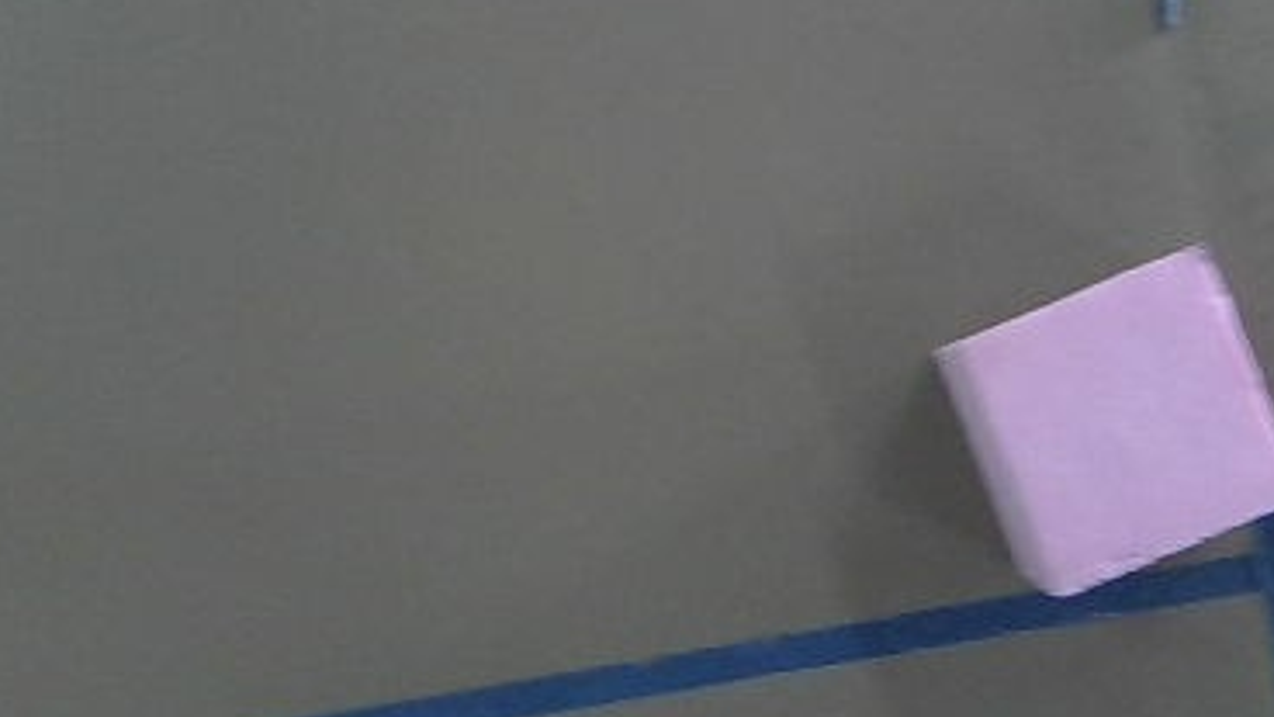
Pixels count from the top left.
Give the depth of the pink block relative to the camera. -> approx. 348 mm
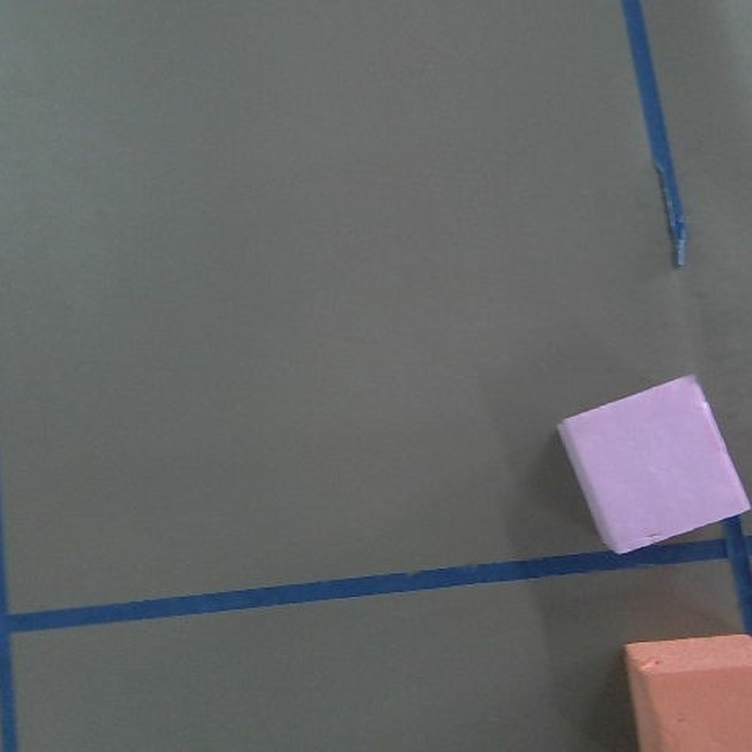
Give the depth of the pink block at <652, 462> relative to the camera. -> approx. 319 mm
